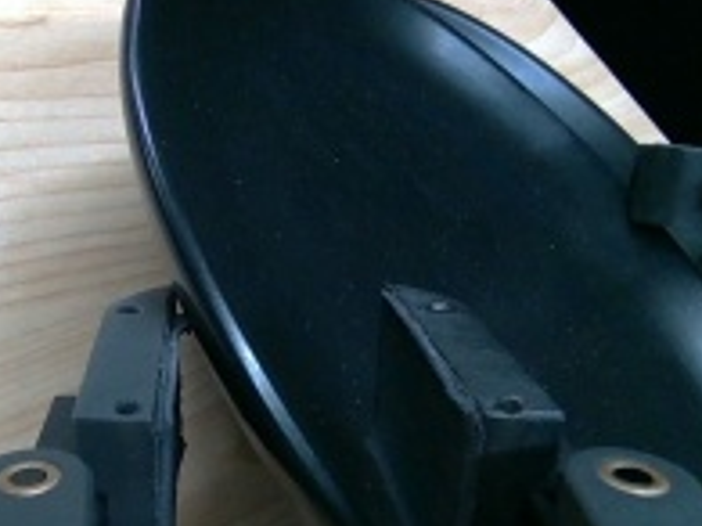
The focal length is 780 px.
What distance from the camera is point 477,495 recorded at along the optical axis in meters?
0.080

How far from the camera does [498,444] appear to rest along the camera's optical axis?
0.258 ft

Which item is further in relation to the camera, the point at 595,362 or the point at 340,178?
the point at 595,362

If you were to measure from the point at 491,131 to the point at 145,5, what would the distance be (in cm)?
12.0

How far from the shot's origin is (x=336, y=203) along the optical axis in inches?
7.78

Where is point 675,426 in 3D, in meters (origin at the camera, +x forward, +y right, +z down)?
(0.222, 0.084, 0.044)

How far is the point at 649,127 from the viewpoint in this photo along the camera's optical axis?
0.449 m

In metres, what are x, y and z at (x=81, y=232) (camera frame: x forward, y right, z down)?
(0.176, -0.063, -0.007)

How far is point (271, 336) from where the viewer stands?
0.485 ft

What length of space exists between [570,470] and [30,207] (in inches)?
5.40

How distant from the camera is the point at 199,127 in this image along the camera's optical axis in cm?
17.1

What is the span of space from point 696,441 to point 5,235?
183mm

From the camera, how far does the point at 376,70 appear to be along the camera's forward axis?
0.757 ft

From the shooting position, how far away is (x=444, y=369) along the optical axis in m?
0.089

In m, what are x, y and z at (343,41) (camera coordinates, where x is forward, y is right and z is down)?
(0.224, -0.003, -0.061)

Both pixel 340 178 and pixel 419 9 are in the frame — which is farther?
pixel 419 9

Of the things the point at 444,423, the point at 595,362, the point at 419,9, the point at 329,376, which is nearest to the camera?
the point at 444,423

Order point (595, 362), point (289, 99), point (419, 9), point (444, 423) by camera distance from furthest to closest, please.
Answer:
point (419, 9) > point (595, 362) > point (289, 99) > point (444, 423)

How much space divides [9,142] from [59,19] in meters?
0.052

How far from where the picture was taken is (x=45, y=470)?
0.068 m

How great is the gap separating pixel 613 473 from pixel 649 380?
0.540 feet

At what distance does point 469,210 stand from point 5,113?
0.129 m

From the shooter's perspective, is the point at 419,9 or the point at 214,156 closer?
the point at 214,156
